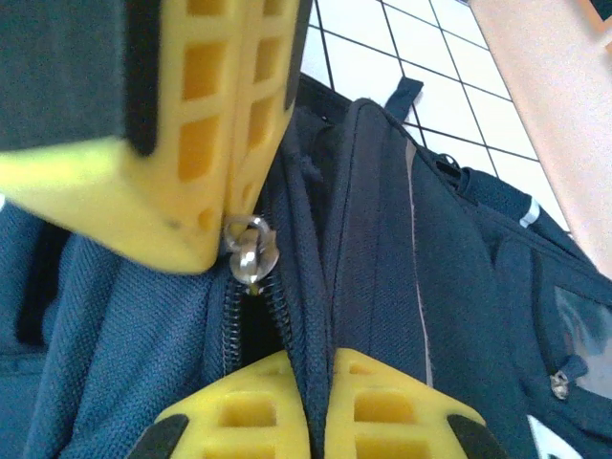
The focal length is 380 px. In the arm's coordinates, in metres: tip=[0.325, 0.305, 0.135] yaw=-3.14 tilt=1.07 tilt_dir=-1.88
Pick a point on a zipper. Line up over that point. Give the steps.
Zipper: pixel (229, 325)
Where the gripper would land: (196, 412)
Offset right in the image: about -0.024 m (measured in the arm's xy plane; from this camera angle, the point appears right of the landing spot)
Offset up in the image: about 0.006 m
Image right, in the arm's axes = (cos(yaw), sin(yaw)) = (cos(-3.14), sin(-3.14)) = (-1.000, -0.002)
Image up, in the arm's axes = (-sin(yaw), cos(yaw)) = (0.002, -1.000)
Move = offset right * image right + offset up * image up = -0.024 * (-1.000, -0.002) + 0.006 * (0.002, -1.000) = (0.024, -0.006) m
Target = tip + move = (0.325, 0.305) + (0.024, -0.006) = (0.349, 0.299) m
Distance to move = sqrt(0.024^2 + (-0.006)^2) = 0.025 m
Lined up before moving (within 0.02 m)? 0.025 >= 0.02, so no
